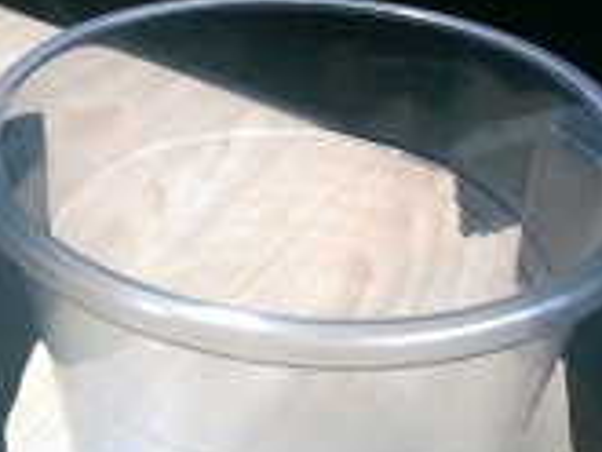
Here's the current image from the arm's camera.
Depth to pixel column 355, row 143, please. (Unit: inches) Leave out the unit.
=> 4.4
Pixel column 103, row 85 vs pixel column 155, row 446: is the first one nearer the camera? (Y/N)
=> N
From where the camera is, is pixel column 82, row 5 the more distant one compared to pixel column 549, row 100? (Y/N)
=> Y
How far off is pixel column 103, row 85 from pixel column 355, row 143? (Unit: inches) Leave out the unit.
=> 1.4
